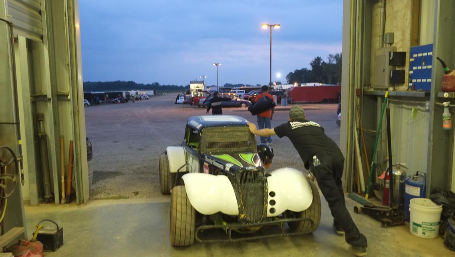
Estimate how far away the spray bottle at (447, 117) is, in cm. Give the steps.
Endpoints: (446, 101), (447, 130)
True size ≈ 37.5 cm
Apparent size = √((447 − 446)² + (130 − 101)²) = 29 px
Focal length ≈ 370 px
Depth = focal length × true size / apparent size = 370 × 37.5 / 29 = 478.4 cm
